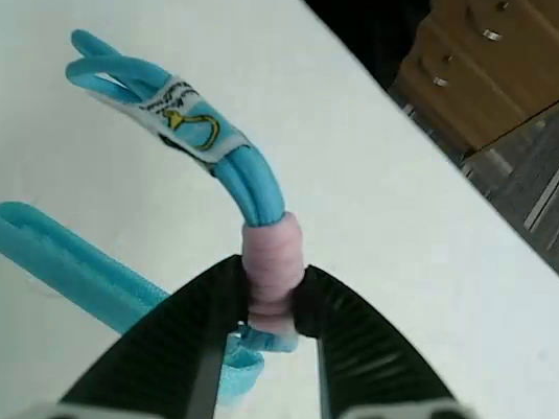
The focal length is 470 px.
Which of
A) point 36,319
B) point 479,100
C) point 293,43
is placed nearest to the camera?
point 36,319

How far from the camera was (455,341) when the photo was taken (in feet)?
1.15

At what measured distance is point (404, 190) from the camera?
0.38 m

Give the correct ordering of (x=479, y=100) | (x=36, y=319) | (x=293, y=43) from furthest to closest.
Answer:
(x=479, y=100), (x=293, y=43), (x=36, y=319)

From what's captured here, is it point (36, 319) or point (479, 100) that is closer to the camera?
point (36, 319)

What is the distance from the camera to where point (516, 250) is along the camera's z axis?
1.282 feet

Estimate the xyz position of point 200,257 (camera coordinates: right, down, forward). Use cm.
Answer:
(-5.3, 3.2, 31.4)

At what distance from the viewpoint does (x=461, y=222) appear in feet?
1.25

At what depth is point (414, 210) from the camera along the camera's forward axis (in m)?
0.37

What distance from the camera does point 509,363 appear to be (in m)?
0.36

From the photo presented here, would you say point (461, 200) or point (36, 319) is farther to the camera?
point (461, 200)

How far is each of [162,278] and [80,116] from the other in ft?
0.40

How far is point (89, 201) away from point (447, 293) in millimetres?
267

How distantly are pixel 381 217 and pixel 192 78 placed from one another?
0.18m

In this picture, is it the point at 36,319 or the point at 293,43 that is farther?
the point at 293,43

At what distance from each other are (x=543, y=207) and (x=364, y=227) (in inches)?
50.09

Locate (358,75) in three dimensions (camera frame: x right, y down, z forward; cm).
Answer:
(6.7, -11.2, 39.4)

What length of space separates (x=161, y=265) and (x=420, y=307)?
0.19m

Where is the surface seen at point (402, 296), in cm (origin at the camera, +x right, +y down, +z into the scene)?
(9.2, 6.5, 34.8)

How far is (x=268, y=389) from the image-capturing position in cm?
30.1

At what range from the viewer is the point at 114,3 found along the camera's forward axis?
34.9cm

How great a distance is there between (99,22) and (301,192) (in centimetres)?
18.9

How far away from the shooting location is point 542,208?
1.40 m
